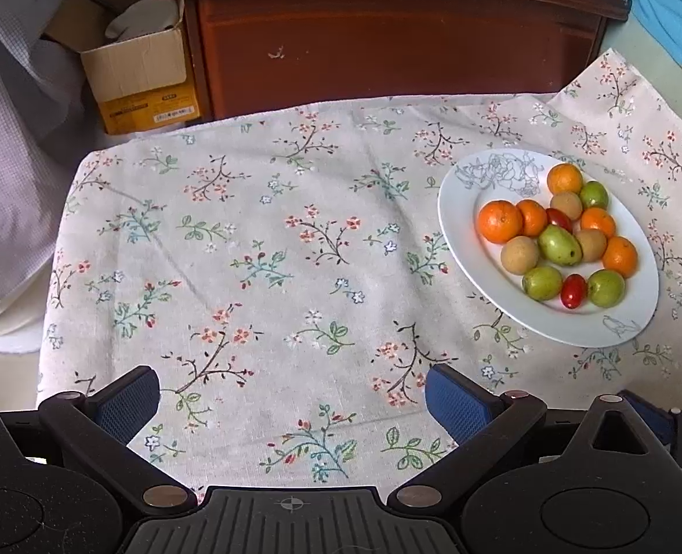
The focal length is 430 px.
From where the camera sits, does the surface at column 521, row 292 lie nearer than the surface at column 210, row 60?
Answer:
yes
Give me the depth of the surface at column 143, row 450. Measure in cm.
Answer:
approximately 21.1 centimeters
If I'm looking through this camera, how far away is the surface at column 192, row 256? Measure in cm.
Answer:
approximately 29.9 centimeters
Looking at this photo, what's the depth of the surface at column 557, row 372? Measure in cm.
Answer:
approximately 26.0 centimeters
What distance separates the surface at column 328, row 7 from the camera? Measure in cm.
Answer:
approximately 32.2 centimeters
